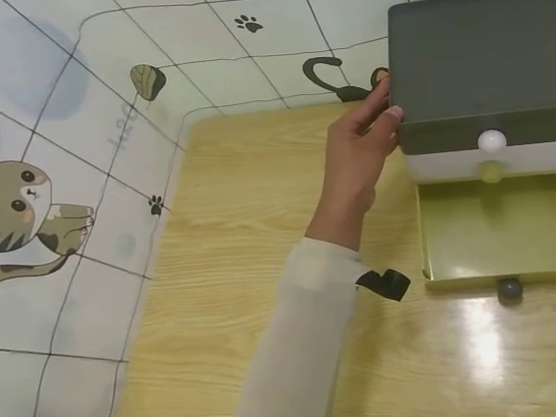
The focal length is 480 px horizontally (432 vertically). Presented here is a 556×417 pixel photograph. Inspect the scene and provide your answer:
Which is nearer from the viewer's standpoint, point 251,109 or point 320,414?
point 320,414

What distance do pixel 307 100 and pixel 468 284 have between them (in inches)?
16.29

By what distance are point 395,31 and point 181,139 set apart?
43.2 cm

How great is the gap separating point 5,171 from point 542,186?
0.618 m

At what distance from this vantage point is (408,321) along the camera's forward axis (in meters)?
0.581

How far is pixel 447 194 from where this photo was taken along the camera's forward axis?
630mm

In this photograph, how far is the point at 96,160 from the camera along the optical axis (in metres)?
0.640

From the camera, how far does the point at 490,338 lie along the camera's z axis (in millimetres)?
537

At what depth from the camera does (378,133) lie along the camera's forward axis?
45.0 centimetres

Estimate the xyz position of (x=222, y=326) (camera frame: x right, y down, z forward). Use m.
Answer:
(-0.069, 0.172, 0.678)

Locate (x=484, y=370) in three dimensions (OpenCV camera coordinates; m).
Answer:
(0.232, 0.205, 0.527)

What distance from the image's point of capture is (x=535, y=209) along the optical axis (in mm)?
572

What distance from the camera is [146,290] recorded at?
2.387 ft

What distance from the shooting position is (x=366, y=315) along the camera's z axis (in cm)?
60.8

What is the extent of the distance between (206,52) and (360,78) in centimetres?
22.4

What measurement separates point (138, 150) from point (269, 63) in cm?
23.0

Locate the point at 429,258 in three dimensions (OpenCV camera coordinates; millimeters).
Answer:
(191, 72, 592)

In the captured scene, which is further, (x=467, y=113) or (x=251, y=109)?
(x=251, y=109)

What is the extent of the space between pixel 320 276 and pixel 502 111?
0.810 feet

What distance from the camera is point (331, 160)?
17.89 inches
